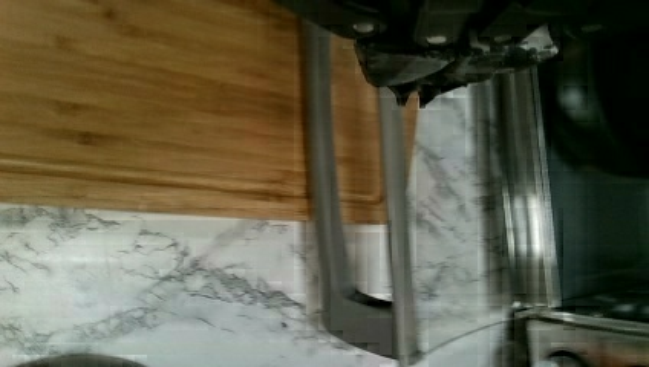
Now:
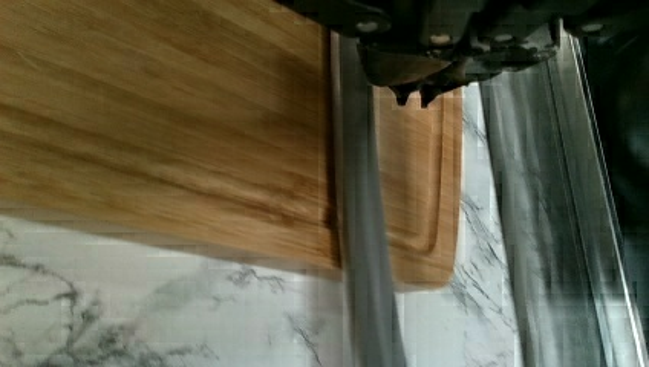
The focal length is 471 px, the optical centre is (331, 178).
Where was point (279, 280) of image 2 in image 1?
[283, 226]
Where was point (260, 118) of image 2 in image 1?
[260, 140]
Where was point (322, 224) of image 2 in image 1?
[302, 196]
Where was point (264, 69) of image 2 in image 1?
[260, 109]
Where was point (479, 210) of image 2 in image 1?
[441, 159]
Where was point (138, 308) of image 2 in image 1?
[207, 247]
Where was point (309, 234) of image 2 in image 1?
[294, 203]
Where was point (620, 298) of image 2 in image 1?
[543, 219]
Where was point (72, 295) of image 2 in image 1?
[175, 245]
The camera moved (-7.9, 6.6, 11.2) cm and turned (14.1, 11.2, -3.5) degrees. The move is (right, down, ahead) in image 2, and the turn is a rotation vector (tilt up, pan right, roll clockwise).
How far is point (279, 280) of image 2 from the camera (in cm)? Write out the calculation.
Match in image 1: (283, 226)
Lens distortion: small
Corrected for the turn = (283, 226) rotated by (-14.1, -11.2, 3.5) degrees = (174, 347)
Shift in x = 174 - 279 = -105 px
Pixels from centre = 174 - 331 = -157 px
Depth = (focal length * move right - pixels from centre * move ahead) / shift = (471 * (-7.9) - (-157) * 11.2) / (-105) = (-3720.9 - (-1758.4)) / (-105) = -1962.5 / (-105) = 18.7 cm
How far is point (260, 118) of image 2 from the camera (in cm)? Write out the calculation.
Match in image 1: (260, 140)
Lens distortion: small
Corrected for the turn = (260, 140) rotated by (-14.1, -11.2, 3.5) degrees = (159, 251)
Shift in y = 251 - 118 = 133 px
Pixels from centre = 251 - 178 = 73 px
Depth = (focal length * move down - pixels from centre * move ahead) / shift = (471 * 6.6 - 73 * 11.2) / 133 = (3108.6 - 817.6) / 133 = 2291 / 133 = 17.2 cm
